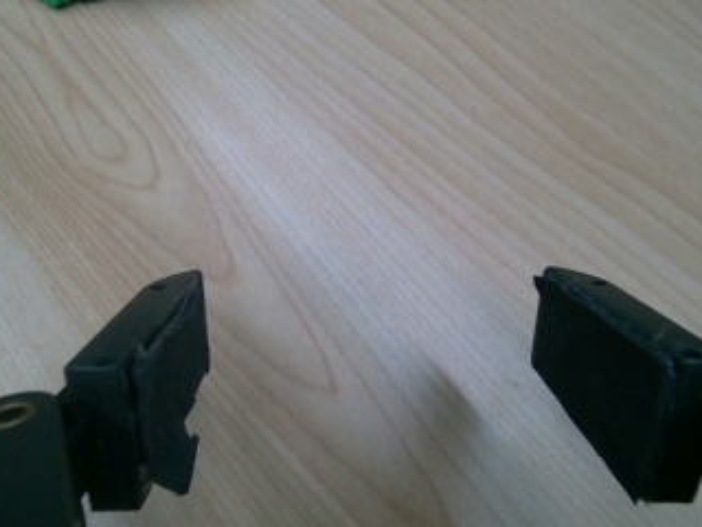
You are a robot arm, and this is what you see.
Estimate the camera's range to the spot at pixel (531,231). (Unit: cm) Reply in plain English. The distance from the camera to the spot at pixel (531,231) is 15.2 centimetres.
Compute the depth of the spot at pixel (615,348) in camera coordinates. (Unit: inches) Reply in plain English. In camera coordinates, the spot at pixel (615,348) has a depth of 3.0 inches.
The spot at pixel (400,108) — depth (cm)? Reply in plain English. The spot at pixel (400,108) sits 16.7 centimetres from the camera.
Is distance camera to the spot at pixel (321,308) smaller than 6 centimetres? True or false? False.
